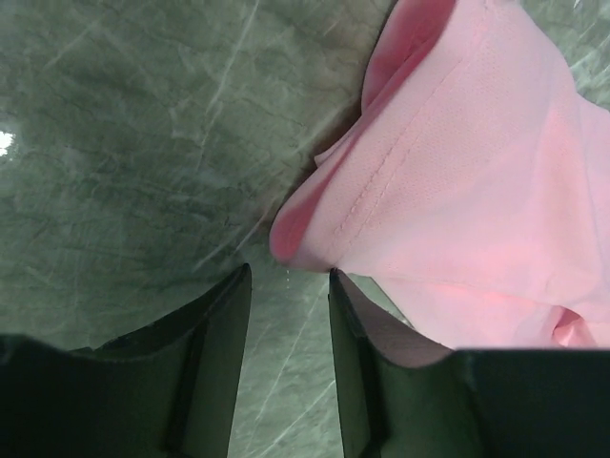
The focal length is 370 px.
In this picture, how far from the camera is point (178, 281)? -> 13.8cm.
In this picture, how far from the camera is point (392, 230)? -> 15.6cm.
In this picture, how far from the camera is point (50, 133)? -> 9.7cm.
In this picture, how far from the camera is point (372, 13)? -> 12.5cm.
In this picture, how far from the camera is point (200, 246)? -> 13.6cm.
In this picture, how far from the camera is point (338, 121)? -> 13.9cm.
